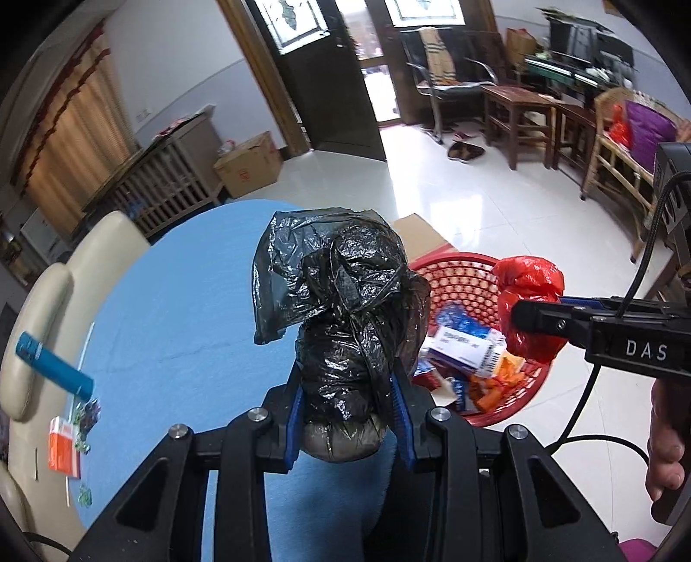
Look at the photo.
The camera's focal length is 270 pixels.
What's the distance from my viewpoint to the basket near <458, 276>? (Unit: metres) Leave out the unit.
0.373
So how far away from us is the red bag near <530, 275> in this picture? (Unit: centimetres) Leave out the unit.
13.6
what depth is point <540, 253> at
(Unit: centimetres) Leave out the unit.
91.3
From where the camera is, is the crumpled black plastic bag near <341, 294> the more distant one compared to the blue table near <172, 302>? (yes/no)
No.
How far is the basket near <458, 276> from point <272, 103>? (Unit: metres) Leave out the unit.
2.349
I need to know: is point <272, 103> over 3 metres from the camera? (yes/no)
No.
